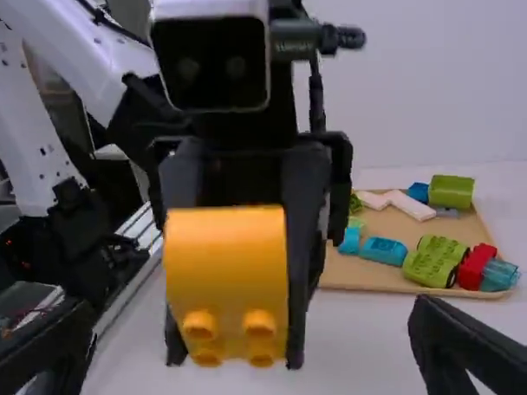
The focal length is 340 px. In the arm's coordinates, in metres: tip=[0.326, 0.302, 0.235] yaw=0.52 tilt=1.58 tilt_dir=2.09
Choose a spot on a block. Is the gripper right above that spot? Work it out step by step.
Block: at (226, 278)
Going straight down, the gripper lands at: (253, 315)
Offset right in the picture ≈ -0.004 m
Offset up in the picture ≈ -0.003 m
Picture right, in the arm's axes = (cos(yaw), sin(yaw)) = (cos(0.52), sin(0.52)) = (0.868, 0.497)
Picture up, in the arm's axes = (-sin(yaw), cos(yaw)) = (-0.497, 0.868)
Move = offset right × picture right + offset up × picture up = -0.004 × (0.868, 0.497) + (-0.003) × (-0.497, 0.868) = (-0.002, -0.005) m
New position = tip + move = (0.326, 0.302) + (-0.002, -0.005) = (0.324, 0.297) m
Length of the move = √((-0.002)² + (-0.005)²) = 0.005 m
Lined up (within 0.02 m)? 0.005 < 0.02, so yes
